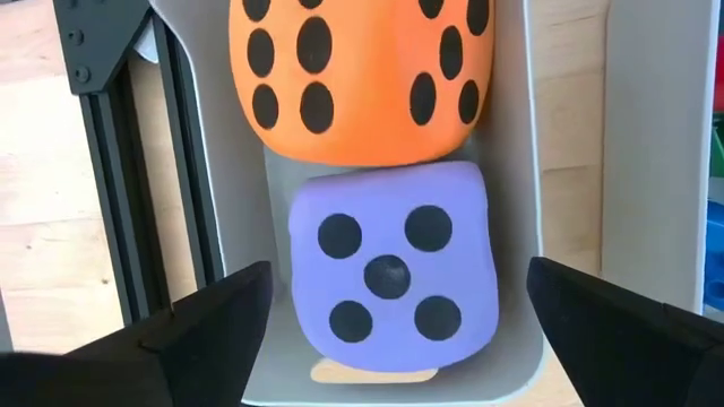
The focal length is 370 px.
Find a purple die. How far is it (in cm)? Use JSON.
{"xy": [389, 263], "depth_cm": 12.8}
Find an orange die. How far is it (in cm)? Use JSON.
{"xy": [352, 74], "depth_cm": 10.9}
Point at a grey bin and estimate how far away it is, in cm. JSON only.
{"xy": [643, 170], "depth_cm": 15.2}
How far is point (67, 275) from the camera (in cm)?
23.8
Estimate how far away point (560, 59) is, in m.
0.183
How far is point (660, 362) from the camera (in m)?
0.063
